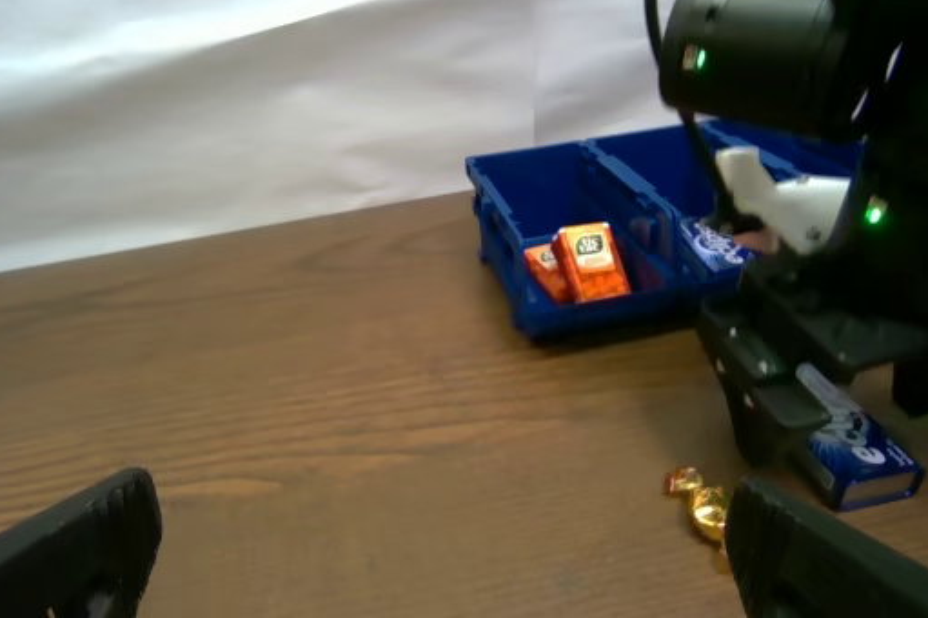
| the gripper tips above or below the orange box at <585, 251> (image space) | Below. |
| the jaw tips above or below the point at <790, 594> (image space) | Above. |
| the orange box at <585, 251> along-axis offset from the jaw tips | 301 millimetres. |
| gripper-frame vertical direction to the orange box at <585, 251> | Down. |
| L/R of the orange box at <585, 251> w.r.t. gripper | Right. |
